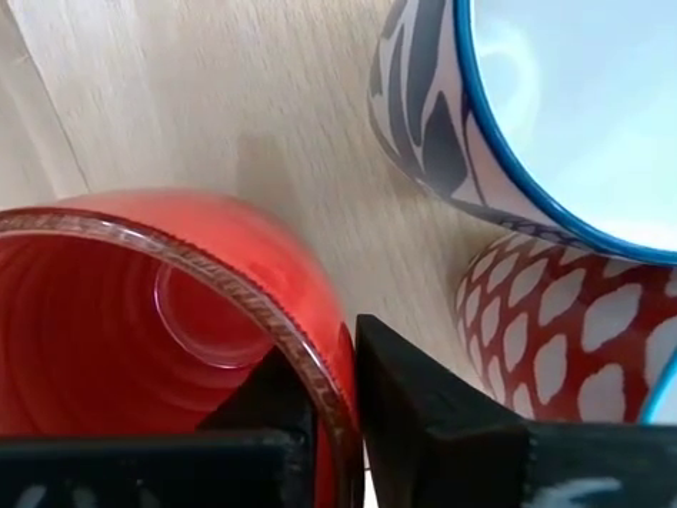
lateral correction for the patterned mug located at (x=602, y=337): 2.1 in right.
the patterned mug located at (x=602, y=337) distance from viewpoint: 3.8 in.
